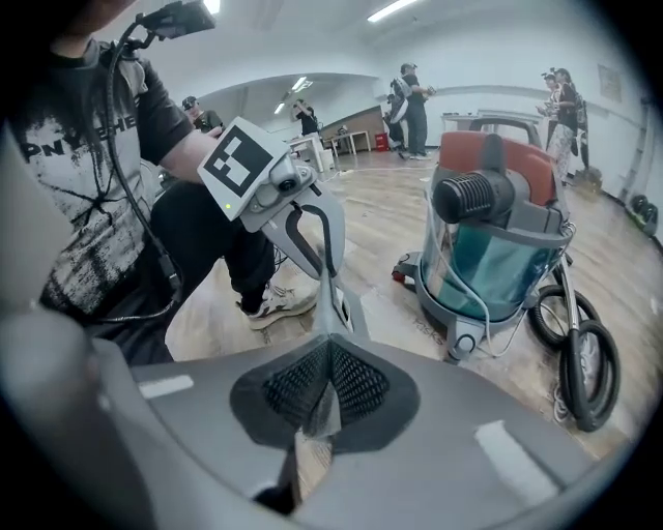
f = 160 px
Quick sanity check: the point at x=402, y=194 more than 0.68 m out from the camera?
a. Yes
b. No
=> a.
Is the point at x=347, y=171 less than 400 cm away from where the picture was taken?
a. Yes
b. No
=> a.
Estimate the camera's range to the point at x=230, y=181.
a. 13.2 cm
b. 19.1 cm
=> a.
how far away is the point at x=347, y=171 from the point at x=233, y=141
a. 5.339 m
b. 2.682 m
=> b.
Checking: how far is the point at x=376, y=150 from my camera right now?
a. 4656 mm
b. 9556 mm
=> a.
